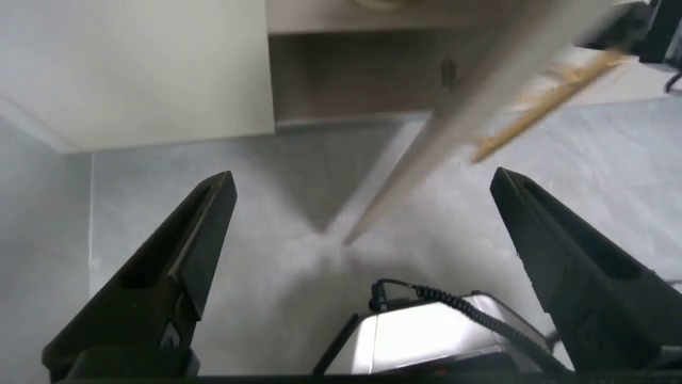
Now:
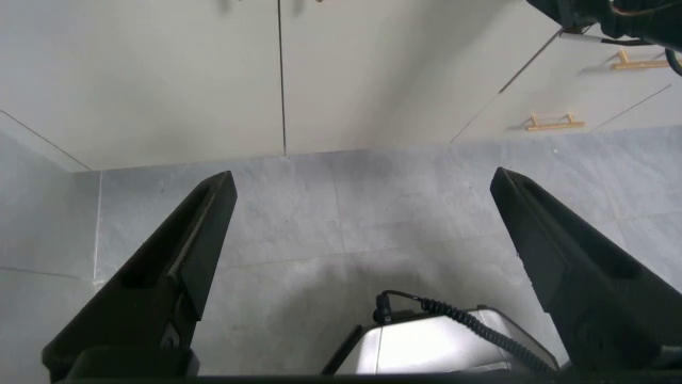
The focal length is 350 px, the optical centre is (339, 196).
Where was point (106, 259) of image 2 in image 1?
[100, 241]
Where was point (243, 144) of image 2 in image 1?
[235, 122]
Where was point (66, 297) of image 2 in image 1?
[64, 278]
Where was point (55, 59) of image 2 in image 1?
[44, 31]
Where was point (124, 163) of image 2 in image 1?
[116, 145]
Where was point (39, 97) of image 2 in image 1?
[28, 73]
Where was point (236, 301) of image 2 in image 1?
[232, 279]
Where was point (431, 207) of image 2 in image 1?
[422, 183]
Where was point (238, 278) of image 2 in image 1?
[234, 257]
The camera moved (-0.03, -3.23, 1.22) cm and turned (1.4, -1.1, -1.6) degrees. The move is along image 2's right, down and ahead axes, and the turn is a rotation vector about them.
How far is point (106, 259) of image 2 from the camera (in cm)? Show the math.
Match in image 1: (100, 241)
Lens distortion: small
With the camera's turn undone = (100, 241) rotated by (-1.4, 1.1, 1.6) degrees = (108, 243)
Disparity in y = 243 − 259 = -16 px
Pixels from centre = 243 − 196 = 47 px
Depth = (focal length × move down − pixels from centre × move ahead) / disparity = (350 × (-3.23) − 47 × 1.22) / (-16) = (-1130.5 − 57.34) / (-16) = -1187.84 / (-16) = 74.2 cm
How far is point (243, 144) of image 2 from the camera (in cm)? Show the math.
Match in image 1: (235, 122)
Lens distortion: small
With the camera's turn undone = (235, 122) rotated by (-1.4, 1.1, 1.6) degrees = (245, 129)
Disparity in y = 129 − 144 = -15 px
Pixels from centre = 129 − 196 = -67 px
Depth = (focal length × move down − pixels from centre × move ahead) / disparity = (350 × (-3.23) − (-67) × 1.22) / (-15) = (-1130.5 − (-81.74)) / (-15) = -1048.76 / (-15) = 69.9 cm
